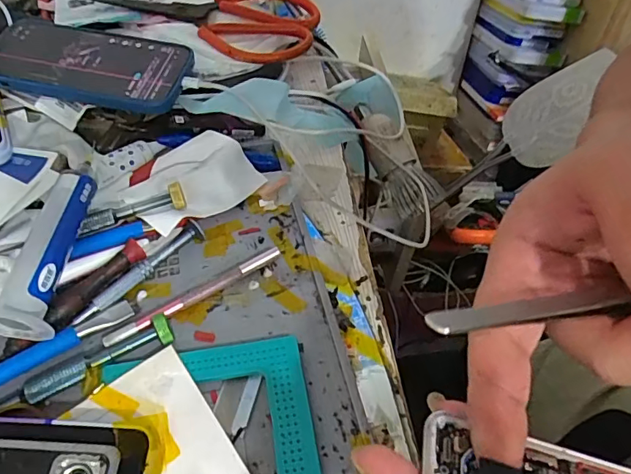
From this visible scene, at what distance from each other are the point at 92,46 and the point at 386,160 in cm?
27.0

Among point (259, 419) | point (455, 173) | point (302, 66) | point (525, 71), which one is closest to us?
point (259, 419)

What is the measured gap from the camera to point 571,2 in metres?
0.859

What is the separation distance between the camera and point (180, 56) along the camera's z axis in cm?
38.9

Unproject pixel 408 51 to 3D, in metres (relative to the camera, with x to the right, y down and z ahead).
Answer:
(0.195, -0.395, 1.046)

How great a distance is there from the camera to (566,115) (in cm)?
69.9

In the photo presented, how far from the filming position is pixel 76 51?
1.247 feet

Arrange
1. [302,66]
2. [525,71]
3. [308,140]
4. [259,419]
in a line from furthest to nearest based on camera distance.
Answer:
[525,71], [302,66], [308,140], [259,419]

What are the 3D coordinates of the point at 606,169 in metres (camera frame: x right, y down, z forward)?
(0.103, -0.024, 0.184)

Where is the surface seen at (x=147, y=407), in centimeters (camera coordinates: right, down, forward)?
(-8.6, 8.7, 24.6)

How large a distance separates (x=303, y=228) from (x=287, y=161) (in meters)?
0.072

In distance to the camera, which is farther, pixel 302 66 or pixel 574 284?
pixel 302 66

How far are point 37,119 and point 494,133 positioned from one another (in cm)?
86.7

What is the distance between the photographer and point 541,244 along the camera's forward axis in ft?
0.643

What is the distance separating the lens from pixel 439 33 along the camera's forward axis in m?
1.042

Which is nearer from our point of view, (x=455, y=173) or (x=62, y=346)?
(x=62, y=346)

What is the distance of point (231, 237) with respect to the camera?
328 mm

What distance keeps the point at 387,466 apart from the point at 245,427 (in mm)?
110

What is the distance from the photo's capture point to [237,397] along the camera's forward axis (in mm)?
260

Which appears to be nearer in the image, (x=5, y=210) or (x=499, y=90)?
(x=5, y=210)

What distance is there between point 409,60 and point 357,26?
149mm

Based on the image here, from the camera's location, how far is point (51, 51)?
37.7 cm

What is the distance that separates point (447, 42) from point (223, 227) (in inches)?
35.55
